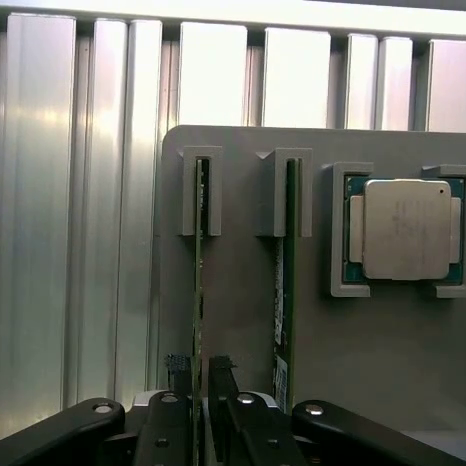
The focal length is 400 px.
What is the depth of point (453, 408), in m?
0.18
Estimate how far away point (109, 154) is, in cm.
18.4
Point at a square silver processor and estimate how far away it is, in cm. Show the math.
Position in the image: (407, 212)
Edge pixels: (405, 279), (408, 179)
Size in the image = sqrt((408 - 405)^2 + (279 - 179)^2) = 100 px
Real size: about 4.3 cm
Depth = focal length * real size / size in the image = 400 * 4.3 / 100 = 17.2 cm
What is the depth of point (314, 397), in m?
0.18
